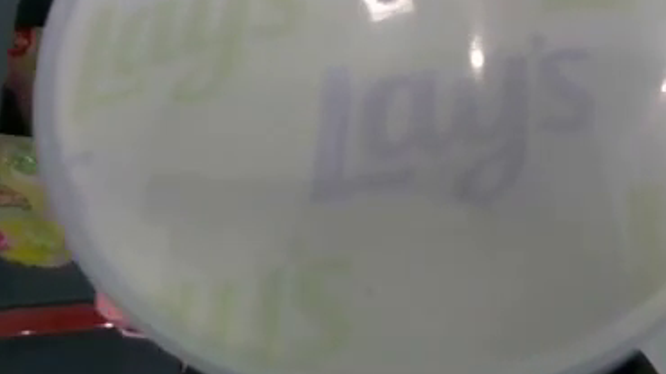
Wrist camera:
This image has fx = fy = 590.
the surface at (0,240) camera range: 0.712 m
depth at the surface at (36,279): 0.750 m
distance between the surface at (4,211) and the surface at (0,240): 0.055 m
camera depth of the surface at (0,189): 0.652 m
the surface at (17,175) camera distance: 0.637 m
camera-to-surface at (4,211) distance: 0.677 m
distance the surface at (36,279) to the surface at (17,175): 0.174 m
